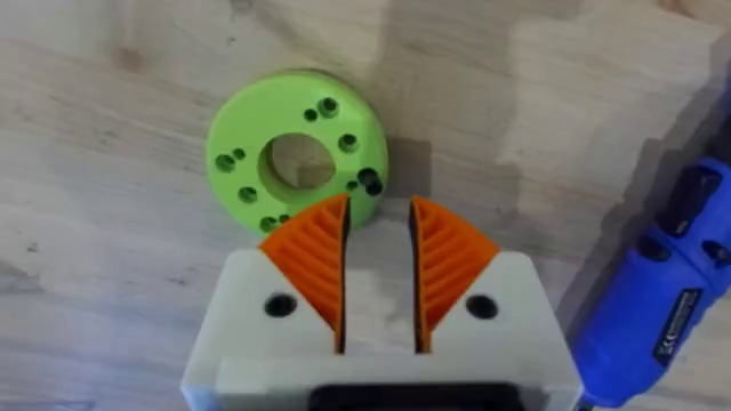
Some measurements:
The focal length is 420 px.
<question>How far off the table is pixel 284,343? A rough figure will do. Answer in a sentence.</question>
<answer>Its height is 6 inches.</answer>
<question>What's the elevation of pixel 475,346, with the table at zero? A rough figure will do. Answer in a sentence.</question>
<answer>It's 6 inches up.</answer>
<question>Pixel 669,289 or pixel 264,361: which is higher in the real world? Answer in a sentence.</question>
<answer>Pixel 264,361 is higher.</answer>
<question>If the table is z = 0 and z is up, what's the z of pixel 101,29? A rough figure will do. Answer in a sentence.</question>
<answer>Its height is 0 inches.</answer>
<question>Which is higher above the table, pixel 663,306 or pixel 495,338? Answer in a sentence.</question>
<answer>It's pixel 495,338.</answer>
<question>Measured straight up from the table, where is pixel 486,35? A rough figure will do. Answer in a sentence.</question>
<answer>It's 0 inches up.</answer>
